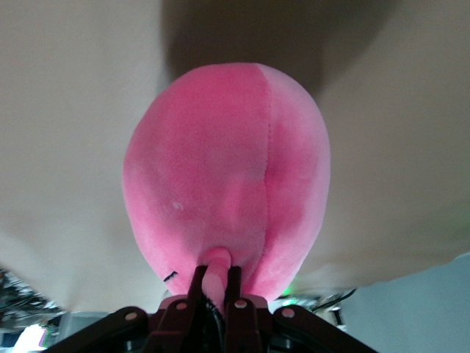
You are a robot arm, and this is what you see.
Query: Confirm or deny: the pink toy at (225, 178) is wider than 9 cm.
Result: yes
Query: distance camera the pink toy at (225, 178)
(in cm)
Result: about 17 cm
